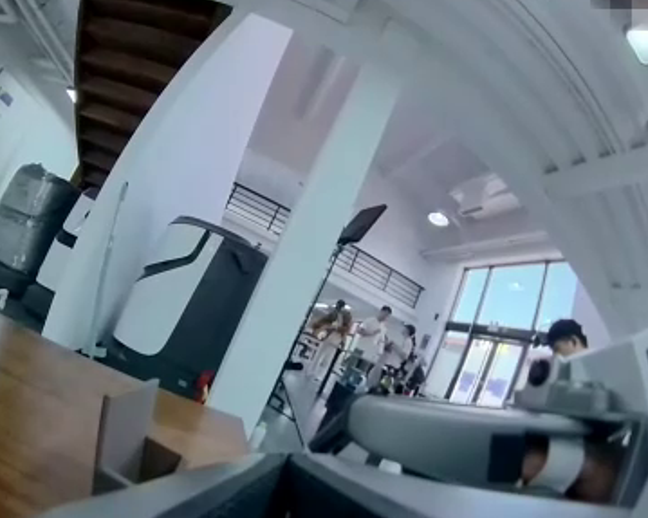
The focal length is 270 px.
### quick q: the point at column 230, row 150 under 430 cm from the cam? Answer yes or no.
yes

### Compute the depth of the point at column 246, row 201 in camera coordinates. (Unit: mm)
~6323 mm

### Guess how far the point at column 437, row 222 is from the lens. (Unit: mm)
~7071 mm

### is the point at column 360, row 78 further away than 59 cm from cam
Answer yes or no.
yes

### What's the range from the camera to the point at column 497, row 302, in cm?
~642.2 cm

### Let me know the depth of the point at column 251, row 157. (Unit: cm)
~622.9 cm

